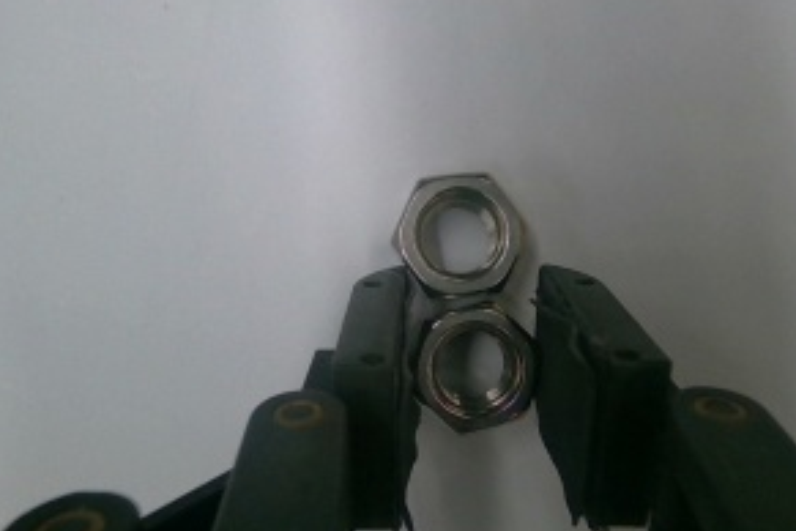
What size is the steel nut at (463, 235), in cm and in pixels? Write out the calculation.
Real size ≈ 1.9 cm
Opposite edges: (395, 235), (521, 235)
Apparent size = 521 − 395 = 126 px
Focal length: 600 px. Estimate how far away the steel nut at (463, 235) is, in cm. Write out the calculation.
Depth = focal length × real size ÷ apparent size = 600 × 1.9 ÷ 126 = 9.0 cm
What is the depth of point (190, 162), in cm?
11.2
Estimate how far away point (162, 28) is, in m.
0.113
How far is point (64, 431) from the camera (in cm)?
11.1
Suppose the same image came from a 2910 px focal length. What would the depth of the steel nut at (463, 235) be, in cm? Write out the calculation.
Depth = focal length × real size ÷ apparent size = 2910 × 1.9 ÷ 126 = 43.9 cm
